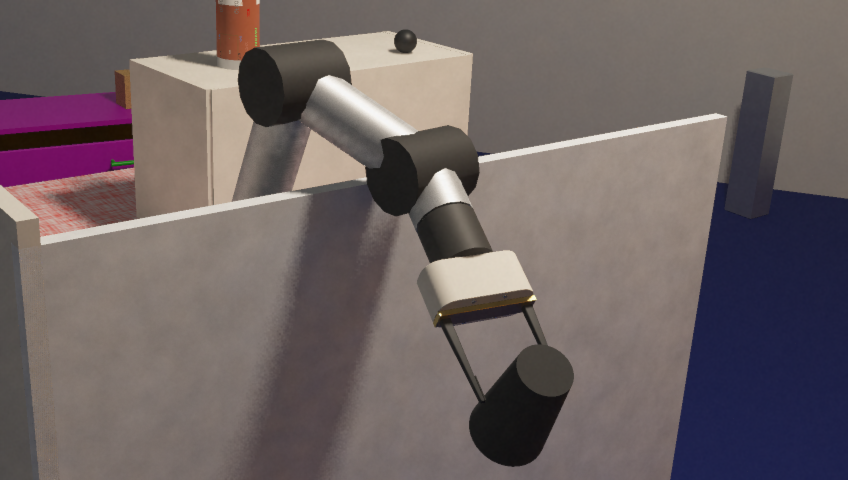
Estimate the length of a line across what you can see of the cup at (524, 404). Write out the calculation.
Physical size ≈ 6.6 cm
Edge pixels: (490, 388), (555, 420)
Size in pixels = √((555 − 490)² + (420 − 388)²) = 72 px
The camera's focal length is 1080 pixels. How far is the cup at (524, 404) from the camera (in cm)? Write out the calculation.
Distance from the camera = focal length × physical size ÷ size in pixels = 1080 × 6.6 ÷ 72 = 99.0 cm
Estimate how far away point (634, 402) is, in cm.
164.2
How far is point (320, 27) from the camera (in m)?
4.901
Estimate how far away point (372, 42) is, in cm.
192.1
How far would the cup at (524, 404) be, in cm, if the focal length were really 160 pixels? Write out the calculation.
Distance from the camera = focal length × physical size ÷ size in pixels = 160 × 6.6 ÷ 72 = 14.7 cm
